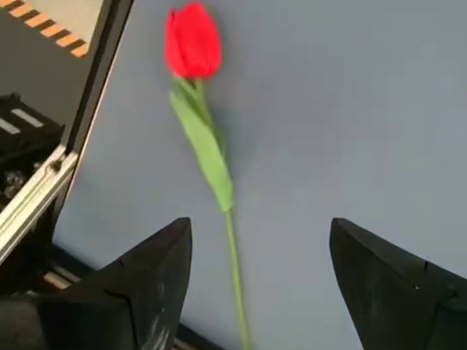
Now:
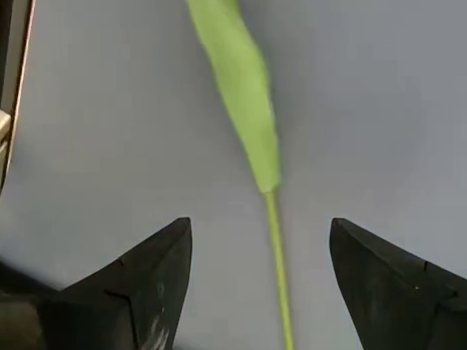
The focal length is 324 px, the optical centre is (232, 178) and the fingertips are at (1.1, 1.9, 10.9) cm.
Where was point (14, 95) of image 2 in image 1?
[83, 143]
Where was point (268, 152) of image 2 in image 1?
[226, 187]
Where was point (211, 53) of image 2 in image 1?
[187, 130]
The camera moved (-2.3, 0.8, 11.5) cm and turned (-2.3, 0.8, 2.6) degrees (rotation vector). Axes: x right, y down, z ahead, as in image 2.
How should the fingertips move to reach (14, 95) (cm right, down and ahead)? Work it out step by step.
Same point in image 1: (83, 143)
Lens distortion: small
Without the rotation = (83, 143) rotated by (2.3, -0.8, -2.6) degrees = (75, 137)
Disparity in x = 75 - 14 = 61 px
Pixels from centre = 75 - 232 = -157 px
Depth = (focal length * move right - pixels from centre * move ahead) / disparity = (324 * (-2.3) - (-157) * 11.5) / 61 = (-745.2 - (-1805.5)) / 61 = 1060.3 / 61 = 17.4 cm
Right of the camera ≈ -11.9 cm
Down from the camera ≈ -4.5 cm
From the fingertips = (right, down, depth) - fingertips = (-11.9, -4.5, 17.4) - (1.1, 1.9, 10.9) = (-13.0, -6.4, 6.5) cm
Between the fingers? no
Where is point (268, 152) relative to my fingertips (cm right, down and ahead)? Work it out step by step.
Same point in image 1: (226, 187)
Lens distortion: small
Without the rotation = (226, 187) rotated by (2.3, -0.8, -2.6) degrees = (222, 174)
Disparity in x = 222 - 268 = -46 px
Pixels from centre = 222 - 232 = -10 px
Depth = (focal length * move right - pixels from centre * move ahead) / disparity = (324 * (-2.3) - (-10) * 11.5) / (-46) = (-745.2 - (-115)) / (-46) = -630.2 / (-46) = 13.7 cm
Right of the camera = (x - centre x) * depth / focal length = (268 - 232) * 13.7 / 324 = 1.5 cm
Down from the camera = (y - centre y) * depth / focal length = (152 - 178) * 13.7 / 324 = -1.1 cm
From the fingertips = (right, down, depth) - fingertips = (1.5, -1.1, 13.7) - (1.1, 1.9, 10.9) = (0.4, -3.0, 2.8) cm
Between the fingers? no
